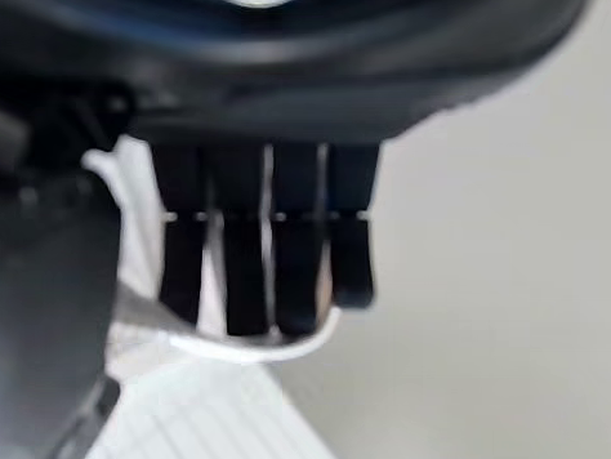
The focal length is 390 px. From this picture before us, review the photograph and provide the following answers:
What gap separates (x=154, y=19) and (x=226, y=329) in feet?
0.29

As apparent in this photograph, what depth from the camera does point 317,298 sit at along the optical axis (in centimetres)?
12.1

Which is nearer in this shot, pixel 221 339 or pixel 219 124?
pixel 219 124

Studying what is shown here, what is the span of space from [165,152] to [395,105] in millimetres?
68

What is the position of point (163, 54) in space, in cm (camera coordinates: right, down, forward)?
(-1.9, -2.3, 5.1)

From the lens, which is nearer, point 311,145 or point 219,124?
point 219,124

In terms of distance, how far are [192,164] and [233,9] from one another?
6.4cm

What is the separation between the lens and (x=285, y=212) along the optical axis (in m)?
0.12

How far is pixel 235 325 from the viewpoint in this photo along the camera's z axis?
4.57 inches

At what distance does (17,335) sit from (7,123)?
32 millimetres

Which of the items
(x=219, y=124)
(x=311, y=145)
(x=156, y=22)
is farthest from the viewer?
(x=311, y=145)

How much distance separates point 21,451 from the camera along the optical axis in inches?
2.55

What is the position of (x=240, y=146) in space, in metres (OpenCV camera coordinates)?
(-0.017, -0.021, 0.099)

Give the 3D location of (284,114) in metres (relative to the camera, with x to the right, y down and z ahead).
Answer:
(-0.004, -0.020, 0.069)

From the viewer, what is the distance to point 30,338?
6.0 centimetres

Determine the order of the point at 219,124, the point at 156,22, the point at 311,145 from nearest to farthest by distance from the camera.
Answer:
the point at 156,22 < the point at 219,124 < the point at 311,145

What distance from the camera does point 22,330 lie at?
0.192 feet

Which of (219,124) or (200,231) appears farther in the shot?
(200,231)

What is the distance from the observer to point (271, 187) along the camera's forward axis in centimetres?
11.6

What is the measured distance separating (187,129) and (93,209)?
0.03 meters

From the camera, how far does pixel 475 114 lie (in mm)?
548

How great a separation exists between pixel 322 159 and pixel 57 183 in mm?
70

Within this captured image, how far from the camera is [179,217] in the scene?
117mm
